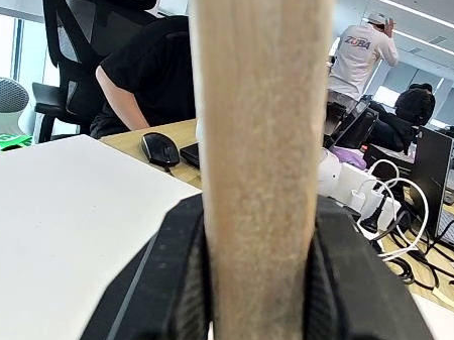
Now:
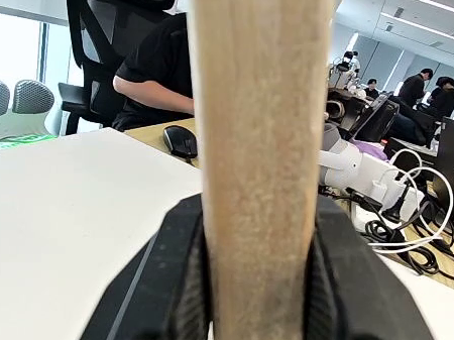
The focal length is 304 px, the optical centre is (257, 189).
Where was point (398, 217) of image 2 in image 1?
[375, 227]
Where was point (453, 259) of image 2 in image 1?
[428, 268]
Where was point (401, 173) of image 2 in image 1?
[378, 183]
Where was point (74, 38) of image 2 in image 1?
[50, 36]
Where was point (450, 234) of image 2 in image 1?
[425, 242]
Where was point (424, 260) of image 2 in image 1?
[400, 271]
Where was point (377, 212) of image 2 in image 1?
[356, 222]
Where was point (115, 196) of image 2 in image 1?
[88, 210]
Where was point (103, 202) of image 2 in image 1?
[75, 217]
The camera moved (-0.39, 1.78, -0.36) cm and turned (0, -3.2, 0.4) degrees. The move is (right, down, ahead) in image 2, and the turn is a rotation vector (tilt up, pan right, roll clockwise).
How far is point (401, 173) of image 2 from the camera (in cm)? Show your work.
Match in image 1: (378, 183)
Lens distortion: small
With the camera's turn undone = (378, 183) rotated by (0, 3.2, -0.4) degrees = (398, 182)
Disparity in y = 182 − 173 = 9 px, too small to triangulate
Depth by eye ≈ 60.0 cm
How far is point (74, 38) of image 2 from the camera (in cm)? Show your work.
Match in image 1: (50, 36)
Lens distortion: small
With the camera's turn undone = (50, 36) rotated by (0, 3.2, -0.4) degrees = (73, 43)
Disparity in y = 43 − 38 = 5 px, too small to triangulate
Depth by eye ≈ 110.1 cm
